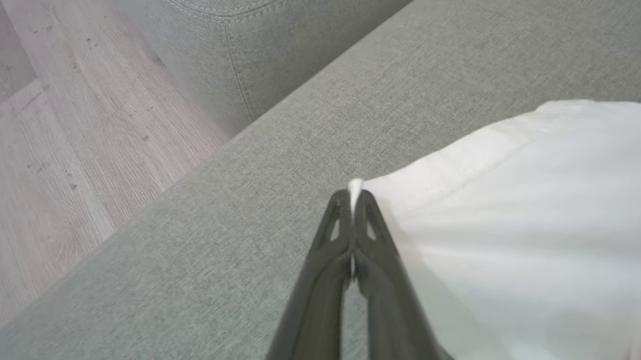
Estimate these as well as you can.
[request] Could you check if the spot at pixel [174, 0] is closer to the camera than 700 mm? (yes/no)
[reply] Yes
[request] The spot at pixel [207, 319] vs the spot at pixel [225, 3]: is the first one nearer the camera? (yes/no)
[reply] Yes
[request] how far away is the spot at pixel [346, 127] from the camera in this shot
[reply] It's about 178 mm away.
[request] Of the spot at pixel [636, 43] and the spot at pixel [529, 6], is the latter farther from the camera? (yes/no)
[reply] Yes
